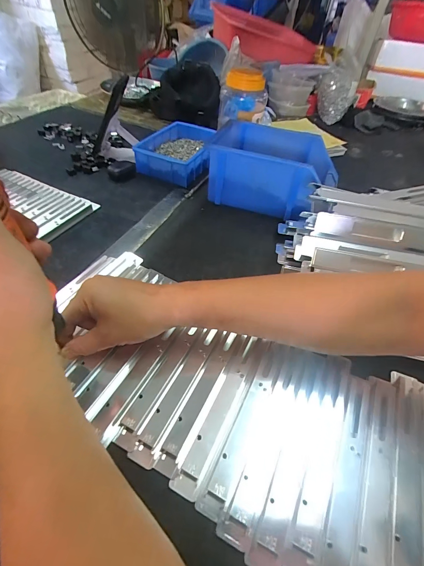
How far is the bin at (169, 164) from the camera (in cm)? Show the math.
Edges: (134, 155), (208, 155)
True size ≈ 17.4 cm
Size in pixels = 208 - 134 = 74 px
Focal length ≈ 290 px
Depth = focal length * true size / size in pixels = 290 * 17.4 / 74 = 68.2 cm
